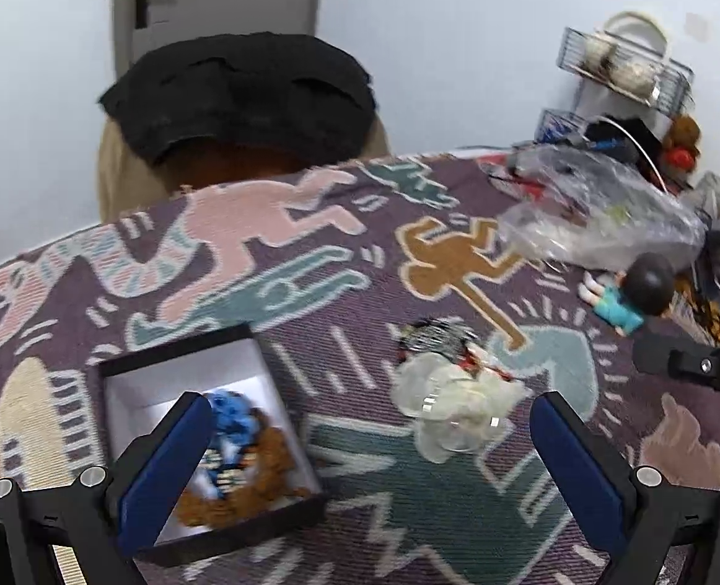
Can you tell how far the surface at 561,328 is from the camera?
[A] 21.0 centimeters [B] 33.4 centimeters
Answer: [B]
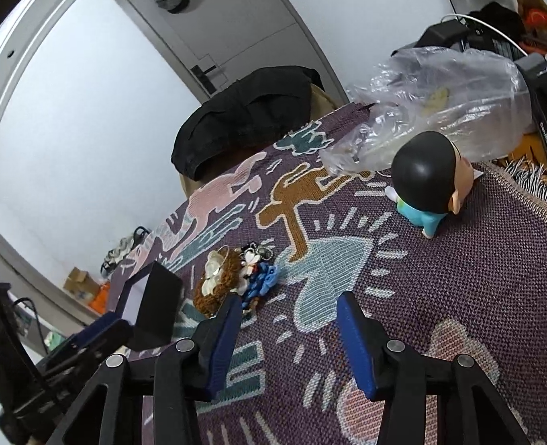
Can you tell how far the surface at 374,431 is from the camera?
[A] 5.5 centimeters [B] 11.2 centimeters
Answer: [B]
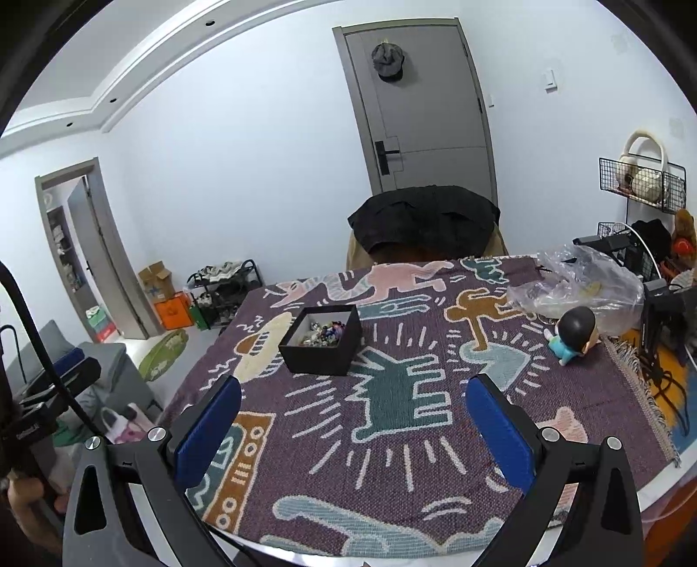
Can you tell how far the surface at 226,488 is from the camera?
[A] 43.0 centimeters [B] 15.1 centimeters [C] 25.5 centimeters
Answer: [C]
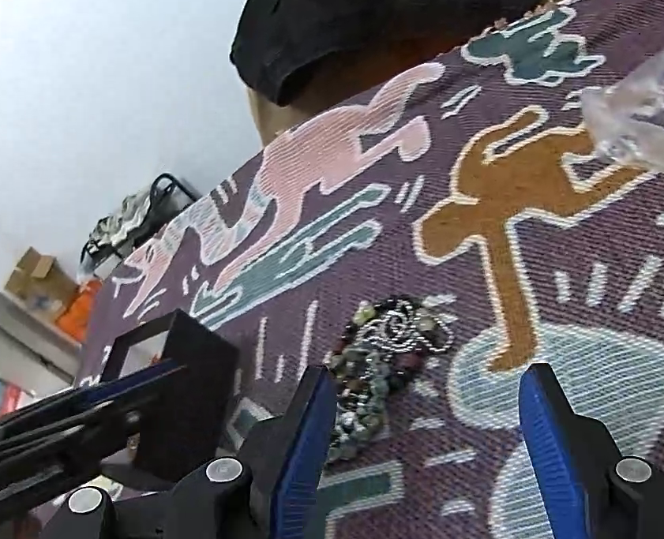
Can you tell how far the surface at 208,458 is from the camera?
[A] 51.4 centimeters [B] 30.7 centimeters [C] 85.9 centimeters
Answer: [B]
